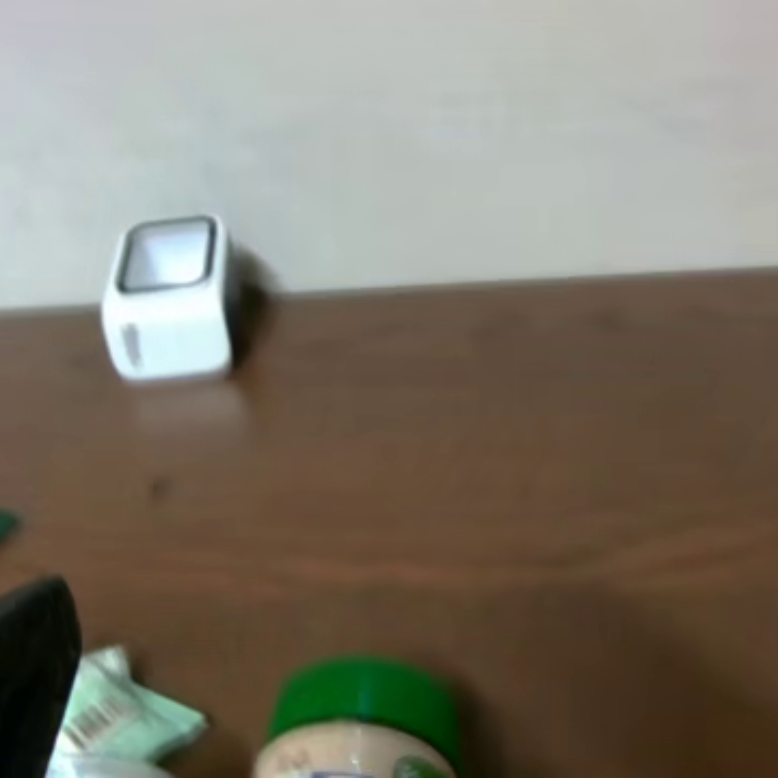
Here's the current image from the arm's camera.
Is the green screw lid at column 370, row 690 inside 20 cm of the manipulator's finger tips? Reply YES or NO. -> YES
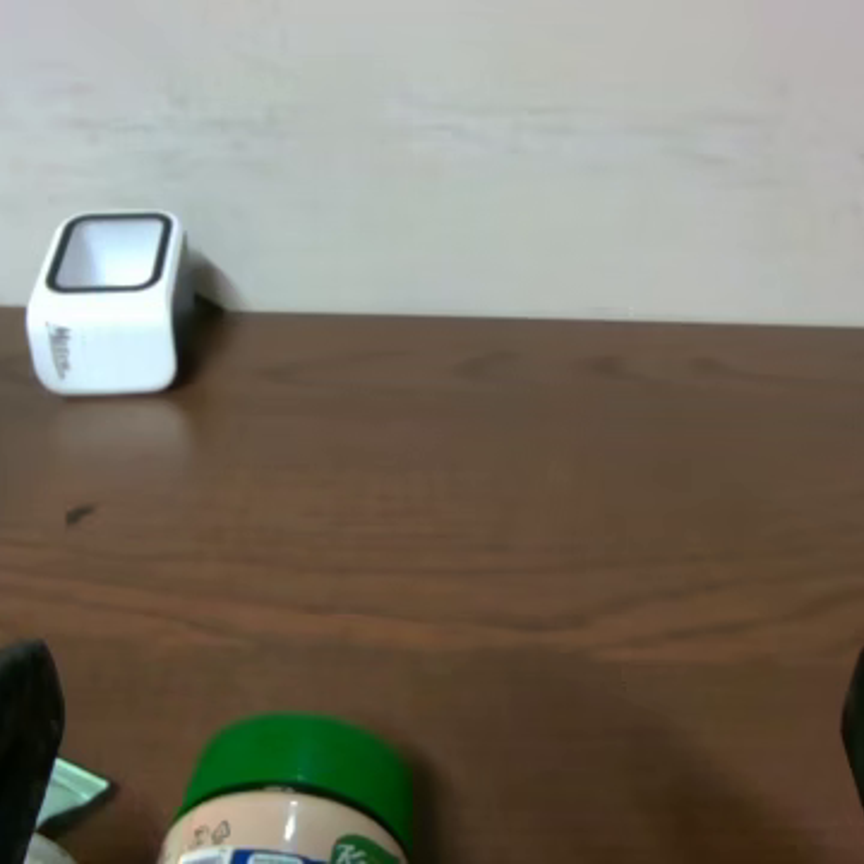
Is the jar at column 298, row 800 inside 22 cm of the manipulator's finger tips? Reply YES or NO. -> YES
